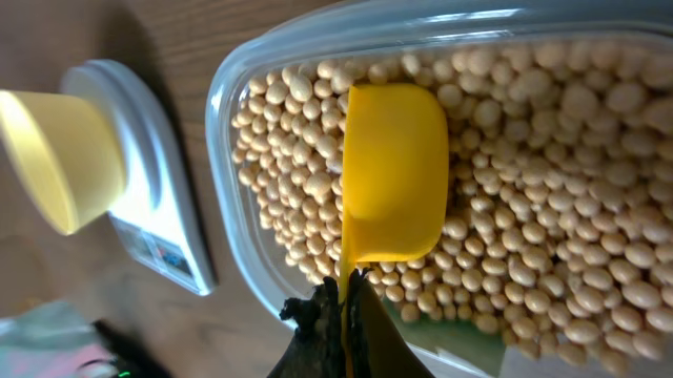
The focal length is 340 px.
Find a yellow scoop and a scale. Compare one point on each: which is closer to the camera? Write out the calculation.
Yellow scoop: pixel (395, 147), depth ≈ 10.0 cm
Scale: pixel (153, 214), depth ≈ 30.7 cm
Depths: 10.0 < 30.7
Closer: yellow scoop
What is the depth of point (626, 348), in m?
0.09
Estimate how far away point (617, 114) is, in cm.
7.8
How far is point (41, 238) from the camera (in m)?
0.80
